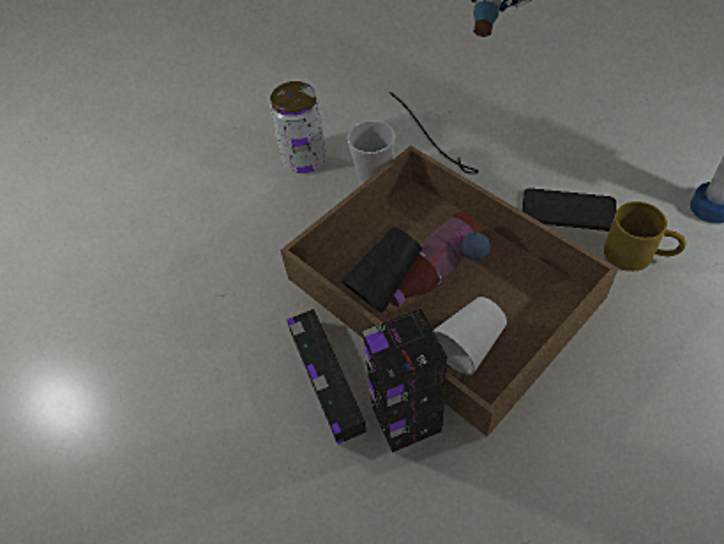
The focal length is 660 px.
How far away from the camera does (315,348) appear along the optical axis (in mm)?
945

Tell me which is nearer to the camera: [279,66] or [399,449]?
[399,449]

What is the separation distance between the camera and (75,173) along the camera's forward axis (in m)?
1.246

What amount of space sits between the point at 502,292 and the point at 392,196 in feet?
0.876

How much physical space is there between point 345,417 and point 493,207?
41.4 cm

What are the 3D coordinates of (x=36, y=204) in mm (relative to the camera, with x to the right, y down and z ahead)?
(-585, -123, 1206)

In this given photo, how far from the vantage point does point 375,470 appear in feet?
2.857

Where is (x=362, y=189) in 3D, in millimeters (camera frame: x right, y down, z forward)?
(2, -134, 1070)

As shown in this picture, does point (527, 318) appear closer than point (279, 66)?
Yes

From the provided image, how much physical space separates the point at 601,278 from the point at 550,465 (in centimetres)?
29.0

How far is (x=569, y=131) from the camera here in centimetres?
122.2

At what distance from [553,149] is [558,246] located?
282 mm

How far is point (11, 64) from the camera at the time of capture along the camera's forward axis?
1.466 meters

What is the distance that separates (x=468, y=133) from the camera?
123.8cm

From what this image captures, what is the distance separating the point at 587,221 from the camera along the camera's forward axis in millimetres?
1082

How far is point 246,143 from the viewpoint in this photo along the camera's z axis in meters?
1.263

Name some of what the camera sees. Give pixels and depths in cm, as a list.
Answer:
- cup [371,142]: 115.1 cm
- box [327,377]: 91.7 cm
- phone [569,209]: 110.0 cm

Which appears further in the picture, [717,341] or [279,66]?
[279,66]
